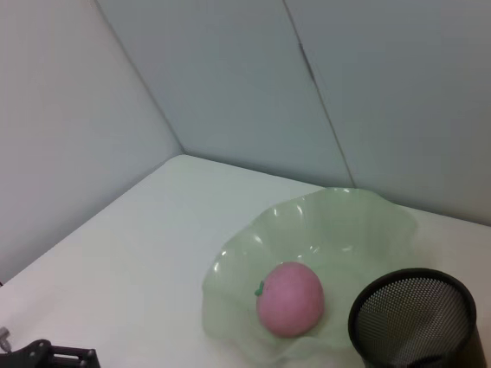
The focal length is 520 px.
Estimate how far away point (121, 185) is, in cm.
92.5
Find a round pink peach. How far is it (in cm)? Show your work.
Position in the image: (290, 302)
Opposite edges: (290, 262), (290, 337)
Size in pixels = 337 - 262 = 75 px
True size ≈ 6.7 cm
Depth = focal length · true size / size in pixels = 520 · 6.7 / 75 = 46.5 cm
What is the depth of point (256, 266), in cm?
57.9
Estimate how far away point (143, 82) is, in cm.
90.1
